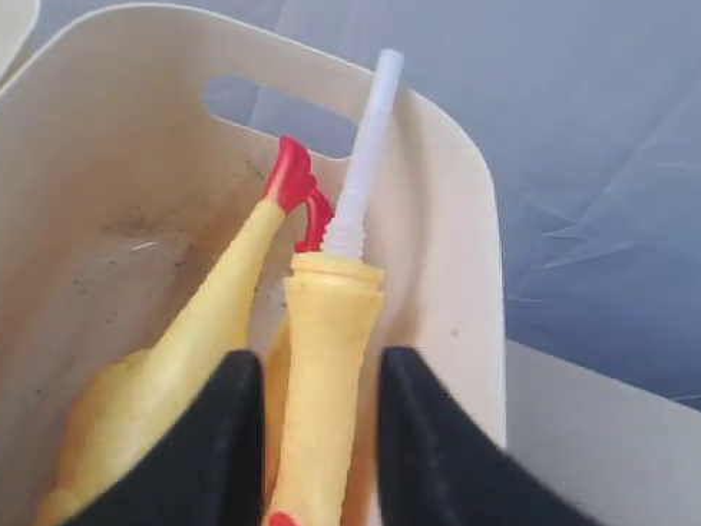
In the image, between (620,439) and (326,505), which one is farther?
(620,439)

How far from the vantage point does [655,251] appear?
0.51 m

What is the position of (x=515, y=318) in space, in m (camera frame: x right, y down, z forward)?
(0.133, 0.045, 0.586)

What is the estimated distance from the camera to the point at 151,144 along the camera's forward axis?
12.69 inches

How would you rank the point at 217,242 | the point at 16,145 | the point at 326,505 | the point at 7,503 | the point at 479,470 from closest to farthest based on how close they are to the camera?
the point at 479,470 < the point at 326,505 < the point at 16,145 < the point at 7,503 < the point at 217,242

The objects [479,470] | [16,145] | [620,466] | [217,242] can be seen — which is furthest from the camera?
[620,466]

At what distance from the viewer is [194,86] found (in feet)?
1.01

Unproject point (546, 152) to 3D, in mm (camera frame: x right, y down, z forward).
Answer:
(128, -73, 466)

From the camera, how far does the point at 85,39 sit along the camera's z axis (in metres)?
0.26

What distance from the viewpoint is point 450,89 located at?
44.4cm

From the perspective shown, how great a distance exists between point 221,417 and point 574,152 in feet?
1.34

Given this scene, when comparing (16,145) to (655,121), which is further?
(655,121)

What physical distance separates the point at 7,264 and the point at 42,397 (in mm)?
65

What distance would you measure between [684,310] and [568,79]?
8.80 inches

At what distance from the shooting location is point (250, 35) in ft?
0.94

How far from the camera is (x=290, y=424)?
0.767ft

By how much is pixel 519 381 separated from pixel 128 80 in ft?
0.88

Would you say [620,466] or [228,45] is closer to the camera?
[228,45]

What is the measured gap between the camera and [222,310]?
0.26 m

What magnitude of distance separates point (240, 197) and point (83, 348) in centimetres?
10.0

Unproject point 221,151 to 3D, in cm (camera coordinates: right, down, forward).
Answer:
(-6.0, -5.2, 32.2)

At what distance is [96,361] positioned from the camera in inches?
12.56

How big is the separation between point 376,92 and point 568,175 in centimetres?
23.6
